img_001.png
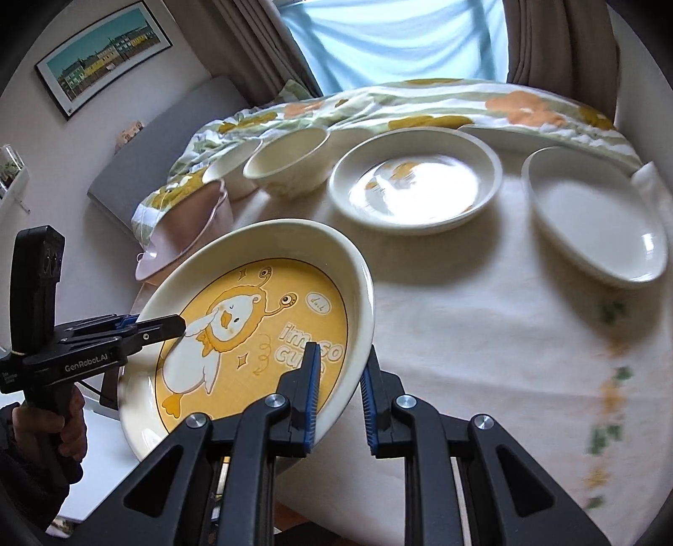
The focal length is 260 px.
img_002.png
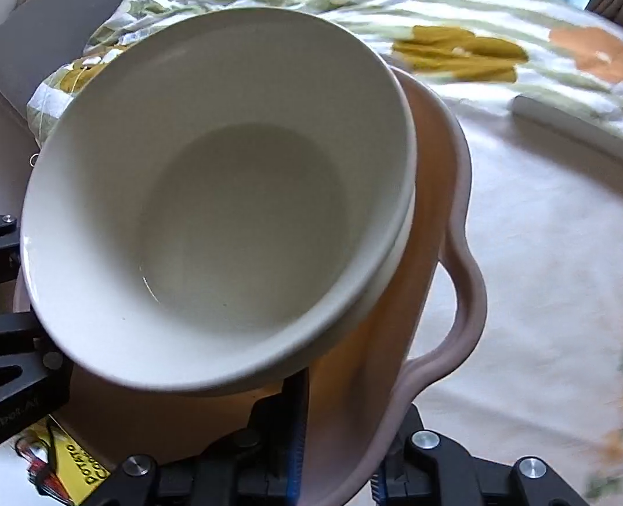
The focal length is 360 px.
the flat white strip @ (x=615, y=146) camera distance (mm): 244
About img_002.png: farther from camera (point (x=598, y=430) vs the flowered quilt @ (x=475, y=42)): flowered quilt @ (x=475, y=42)
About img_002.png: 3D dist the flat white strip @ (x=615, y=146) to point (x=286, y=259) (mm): 351
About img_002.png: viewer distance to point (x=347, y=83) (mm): 94
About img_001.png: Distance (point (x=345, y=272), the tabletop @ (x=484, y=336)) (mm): 104
